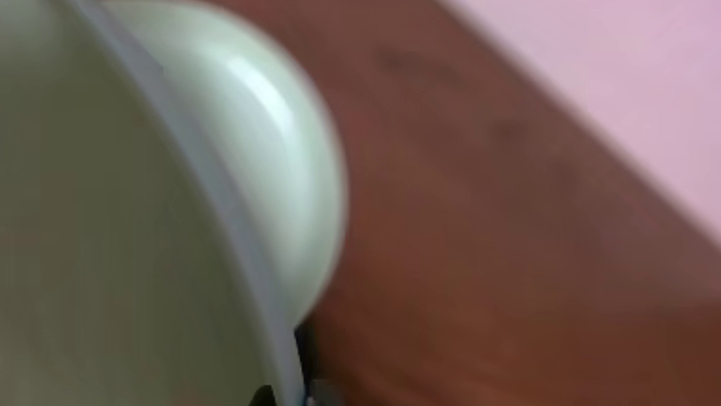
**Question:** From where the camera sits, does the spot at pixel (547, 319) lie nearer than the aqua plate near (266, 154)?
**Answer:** No

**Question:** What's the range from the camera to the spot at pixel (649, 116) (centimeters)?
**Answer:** 63.4 cm

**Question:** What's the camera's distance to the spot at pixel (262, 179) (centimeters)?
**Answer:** 37.3 cm

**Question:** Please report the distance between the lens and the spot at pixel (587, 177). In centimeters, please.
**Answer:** 60.2 cm

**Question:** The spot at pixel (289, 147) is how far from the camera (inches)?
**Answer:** 15.0 in

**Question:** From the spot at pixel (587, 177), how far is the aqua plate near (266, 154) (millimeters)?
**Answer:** 349 mm

